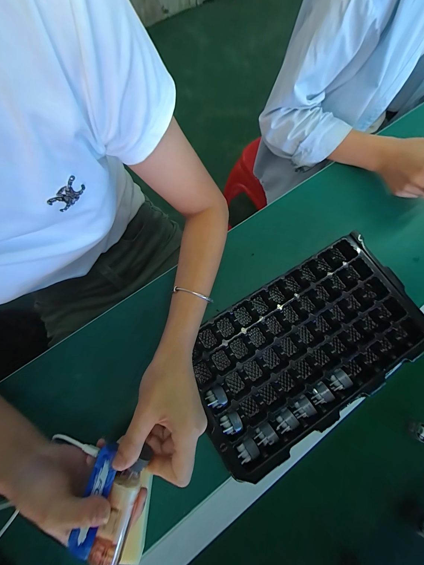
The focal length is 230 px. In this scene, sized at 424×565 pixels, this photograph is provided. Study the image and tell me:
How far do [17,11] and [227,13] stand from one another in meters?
2.37

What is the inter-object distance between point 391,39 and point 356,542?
0.71 metres

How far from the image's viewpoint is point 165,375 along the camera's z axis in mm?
227

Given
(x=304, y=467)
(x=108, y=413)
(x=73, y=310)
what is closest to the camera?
(x=108, y=413)

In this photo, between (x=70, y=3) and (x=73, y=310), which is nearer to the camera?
(x=70, y=3)

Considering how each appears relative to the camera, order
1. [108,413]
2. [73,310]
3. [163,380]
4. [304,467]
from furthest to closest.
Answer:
[73,310] → [304,467] → [108,413] → [163,380]

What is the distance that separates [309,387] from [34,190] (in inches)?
14.74

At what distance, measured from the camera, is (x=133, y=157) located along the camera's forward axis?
0.766 feet

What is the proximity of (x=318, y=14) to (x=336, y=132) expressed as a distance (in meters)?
0.16

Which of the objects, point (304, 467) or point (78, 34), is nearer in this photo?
point (78, 34)

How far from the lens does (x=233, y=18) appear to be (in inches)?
65.51

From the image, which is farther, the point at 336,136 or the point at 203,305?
the point at 336,136

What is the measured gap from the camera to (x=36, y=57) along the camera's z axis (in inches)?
5.23

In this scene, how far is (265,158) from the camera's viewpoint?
0.64 meters

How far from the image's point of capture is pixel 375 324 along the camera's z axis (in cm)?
36.2

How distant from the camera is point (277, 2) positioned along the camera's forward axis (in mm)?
1675

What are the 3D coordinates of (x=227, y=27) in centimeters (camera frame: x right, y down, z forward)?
(10.3, -172.0, 160.6)

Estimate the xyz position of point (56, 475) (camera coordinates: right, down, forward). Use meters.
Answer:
(-0.152, 0.189, 0.211)

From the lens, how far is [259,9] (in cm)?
168.9

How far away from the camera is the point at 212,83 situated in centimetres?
141.2

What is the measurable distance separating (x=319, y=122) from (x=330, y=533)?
2.208ft

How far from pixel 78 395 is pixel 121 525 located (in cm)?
16.9

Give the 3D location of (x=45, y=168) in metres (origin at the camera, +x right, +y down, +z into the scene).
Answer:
(-0.127, -0.086, 0.174)
